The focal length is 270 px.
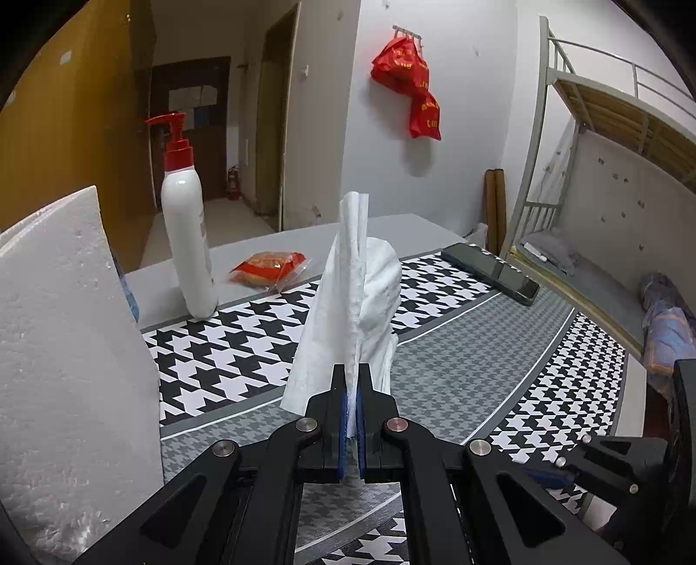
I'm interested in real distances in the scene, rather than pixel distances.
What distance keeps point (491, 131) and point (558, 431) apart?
2222mm

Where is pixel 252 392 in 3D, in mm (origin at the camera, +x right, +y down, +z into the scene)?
(-74, 68, 186)

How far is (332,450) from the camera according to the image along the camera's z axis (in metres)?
0.070

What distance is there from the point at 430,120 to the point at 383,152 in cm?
33.8

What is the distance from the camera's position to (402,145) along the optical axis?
4.179ft

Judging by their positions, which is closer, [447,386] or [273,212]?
[447,386]

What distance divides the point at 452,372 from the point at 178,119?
32.5 cm

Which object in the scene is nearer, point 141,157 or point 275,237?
point 275,237

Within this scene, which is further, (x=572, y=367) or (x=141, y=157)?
(x=141, y=157)

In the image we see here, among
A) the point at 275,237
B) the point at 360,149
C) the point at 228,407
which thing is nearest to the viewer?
the point at 228,407

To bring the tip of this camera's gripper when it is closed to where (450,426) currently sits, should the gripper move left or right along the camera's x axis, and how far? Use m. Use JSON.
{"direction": "right", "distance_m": 0.075}

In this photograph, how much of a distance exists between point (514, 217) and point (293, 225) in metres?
1.472

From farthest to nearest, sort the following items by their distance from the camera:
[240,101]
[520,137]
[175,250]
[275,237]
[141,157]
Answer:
[240,101]
[141,157]
[520,137]
[275,237]
[175,250]

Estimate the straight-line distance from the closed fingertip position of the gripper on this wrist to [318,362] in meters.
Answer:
0.016

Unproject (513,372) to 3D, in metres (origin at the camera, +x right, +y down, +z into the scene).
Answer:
(0.158, 0.068, 0.219)

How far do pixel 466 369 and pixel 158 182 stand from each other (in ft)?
12.502

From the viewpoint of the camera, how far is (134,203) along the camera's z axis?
63.68 inches

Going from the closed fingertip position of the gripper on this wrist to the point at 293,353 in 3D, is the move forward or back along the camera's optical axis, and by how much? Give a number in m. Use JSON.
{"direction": "forward", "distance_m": 0.093}

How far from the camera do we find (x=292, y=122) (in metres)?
1.489

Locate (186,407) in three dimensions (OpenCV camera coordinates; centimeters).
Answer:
(-12.4, 7.9, 16.4)

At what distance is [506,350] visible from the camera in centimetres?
24.4

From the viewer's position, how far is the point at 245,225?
2411mm

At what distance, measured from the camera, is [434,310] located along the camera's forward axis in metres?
0.289

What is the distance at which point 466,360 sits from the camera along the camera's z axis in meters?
0.231

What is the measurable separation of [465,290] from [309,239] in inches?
9.59

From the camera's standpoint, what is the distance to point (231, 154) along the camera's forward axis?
2924 mm

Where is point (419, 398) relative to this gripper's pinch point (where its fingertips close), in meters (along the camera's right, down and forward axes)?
(0.055, 0.040, 0.065)
